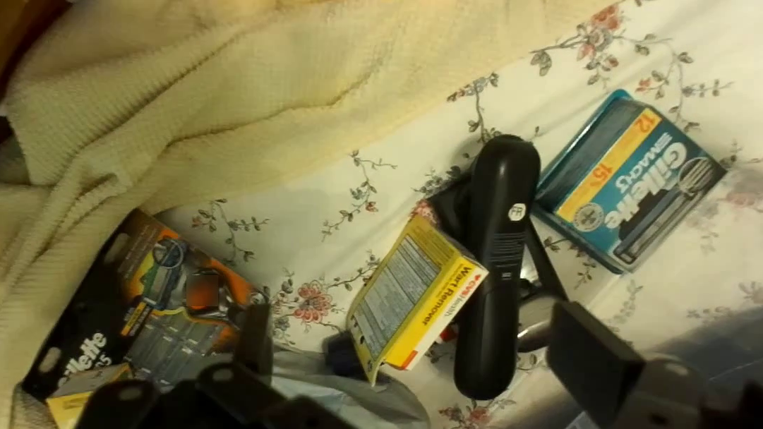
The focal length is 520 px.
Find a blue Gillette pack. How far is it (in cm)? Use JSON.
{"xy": [634, 184], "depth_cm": 34.7}
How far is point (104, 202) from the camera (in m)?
0.37
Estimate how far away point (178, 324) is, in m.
0.42
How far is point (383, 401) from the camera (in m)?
0.38
